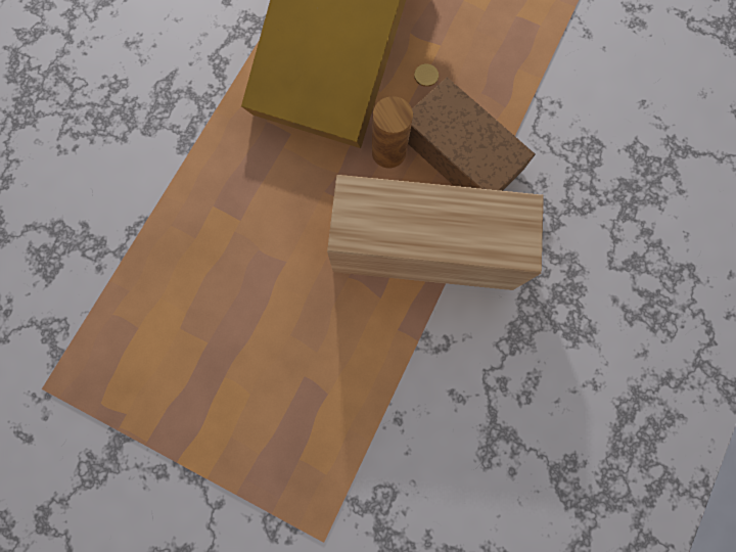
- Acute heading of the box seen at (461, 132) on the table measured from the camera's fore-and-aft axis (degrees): 47°
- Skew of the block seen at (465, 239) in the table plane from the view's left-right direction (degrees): 6°
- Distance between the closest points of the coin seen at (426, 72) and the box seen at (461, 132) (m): 0.015 m
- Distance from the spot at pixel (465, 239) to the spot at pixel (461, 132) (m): 0.108 m
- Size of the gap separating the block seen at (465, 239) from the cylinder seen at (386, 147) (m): 0.040 m
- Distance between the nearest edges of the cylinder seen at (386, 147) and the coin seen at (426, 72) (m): 0.057 m
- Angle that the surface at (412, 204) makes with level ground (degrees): 0°
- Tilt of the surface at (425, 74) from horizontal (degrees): 0°
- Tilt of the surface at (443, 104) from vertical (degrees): 90°
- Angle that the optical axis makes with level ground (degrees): 78°
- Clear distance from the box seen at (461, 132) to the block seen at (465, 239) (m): 0.008 m
